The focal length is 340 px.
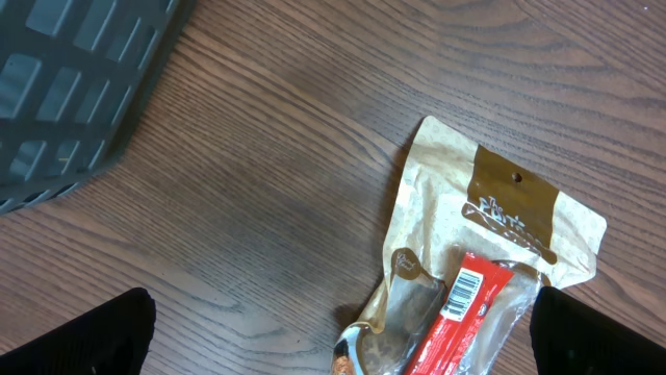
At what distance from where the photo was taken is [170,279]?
25.8cm

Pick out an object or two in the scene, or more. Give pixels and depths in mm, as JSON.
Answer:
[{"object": "red wrapped bar", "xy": [457, 323], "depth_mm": 208}]

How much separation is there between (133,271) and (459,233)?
0.788 feet

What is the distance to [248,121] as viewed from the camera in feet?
0.80

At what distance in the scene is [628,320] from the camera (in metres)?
0.25

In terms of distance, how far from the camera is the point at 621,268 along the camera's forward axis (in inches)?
9.82

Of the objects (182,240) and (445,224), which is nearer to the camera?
(445,224)

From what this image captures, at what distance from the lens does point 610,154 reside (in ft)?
0.79

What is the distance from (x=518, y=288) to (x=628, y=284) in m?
0.11

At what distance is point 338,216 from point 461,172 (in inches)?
3.56

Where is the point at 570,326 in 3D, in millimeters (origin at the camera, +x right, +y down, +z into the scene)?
(54, 31, 76)

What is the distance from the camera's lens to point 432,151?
9.05 inches

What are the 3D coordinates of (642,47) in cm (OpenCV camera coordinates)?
(21.6, -9.9, 23.5)

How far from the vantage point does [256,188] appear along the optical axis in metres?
0.25

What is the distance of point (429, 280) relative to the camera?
0.23 metres

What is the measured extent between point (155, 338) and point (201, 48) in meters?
0.22

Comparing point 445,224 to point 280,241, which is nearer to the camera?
point 445,224
